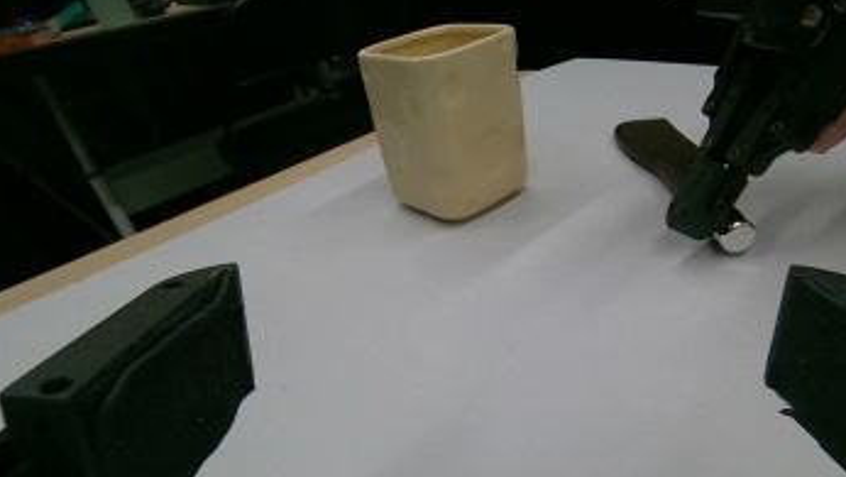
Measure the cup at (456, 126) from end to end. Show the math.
True size ≈ 13.4 cm
Edges: (431, 27), (479, 214)
Apparent size = sqrt((479 - 431)^2 + (214 - 27)^2) = 193 px
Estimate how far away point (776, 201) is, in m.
0.332
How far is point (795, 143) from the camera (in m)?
0.250
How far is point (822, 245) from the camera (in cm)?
28.8
